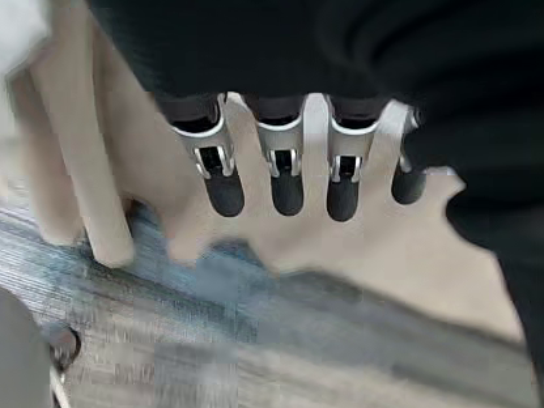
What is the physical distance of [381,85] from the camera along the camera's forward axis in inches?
2.81

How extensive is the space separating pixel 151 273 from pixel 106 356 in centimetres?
12.8

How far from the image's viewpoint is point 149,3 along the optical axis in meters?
0.074

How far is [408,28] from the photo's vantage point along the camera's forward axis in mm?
59

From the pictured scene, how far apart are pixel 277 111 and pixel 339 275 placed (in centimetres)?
54.3

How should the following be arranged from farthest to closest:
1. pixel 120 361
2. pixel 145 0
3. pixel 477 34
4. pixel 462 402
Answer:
pixel 462 402
pixel 120 361
pixel 145 0
pixel 477 34

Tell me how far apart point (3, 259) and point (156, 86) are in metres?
0.558

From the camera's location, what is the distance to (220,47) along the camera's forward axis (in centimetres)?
8.2

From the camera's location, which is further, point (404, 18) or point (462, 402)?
point (462, 402)

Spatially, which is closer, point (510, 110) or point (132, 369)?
point (510, 110)

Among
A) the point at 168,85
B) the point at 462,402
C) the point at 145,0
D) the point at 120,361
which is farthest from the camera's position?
the point at 462,402

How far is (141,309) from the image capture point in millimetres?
568

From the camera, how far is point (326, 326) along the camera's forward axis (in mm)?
635

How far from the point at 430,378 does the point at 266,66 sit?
749 millimetres

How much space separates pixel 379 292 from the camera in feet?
2.218

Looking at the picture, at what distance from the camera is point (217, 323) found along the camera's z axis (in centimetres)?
59.4

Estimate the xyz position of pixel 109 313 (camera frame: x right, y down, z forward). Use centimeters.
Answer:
(-22.9, 15.5, 55.6)

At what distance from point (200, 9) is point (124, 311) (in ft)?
1.832

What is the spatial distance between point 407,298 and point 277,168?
56.1cm

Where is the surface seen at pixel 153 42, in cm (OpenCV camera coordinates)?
(-2.3, -3.1, 8.3)

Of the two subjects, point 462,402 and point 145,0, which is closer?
point 145,0

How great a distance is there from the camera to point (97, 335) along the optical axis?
54.7cm

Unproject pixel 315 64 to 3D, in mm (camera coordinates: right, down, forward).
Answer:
(9, -28, 83)
